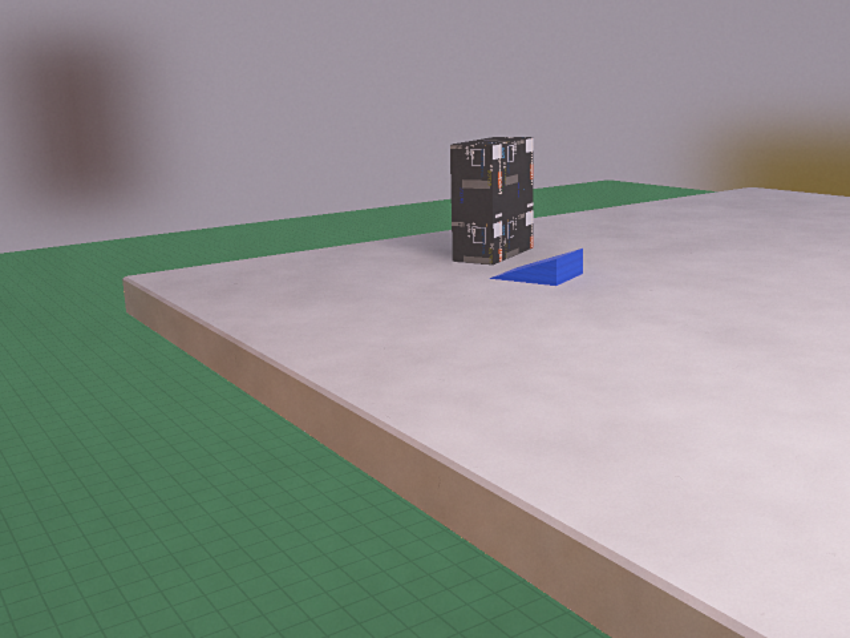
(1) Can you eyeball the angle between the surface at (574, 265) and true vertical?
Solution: 0 deg
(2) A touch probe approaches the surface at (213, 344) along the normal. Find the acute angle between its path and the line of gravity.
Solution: 90 deg
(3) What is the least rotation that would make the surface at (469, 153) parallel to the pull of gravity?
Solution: 0 deg
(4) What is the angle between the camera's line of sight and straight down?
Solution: 75 deg
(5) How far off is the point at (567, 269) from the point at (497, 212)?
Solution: 3 inches
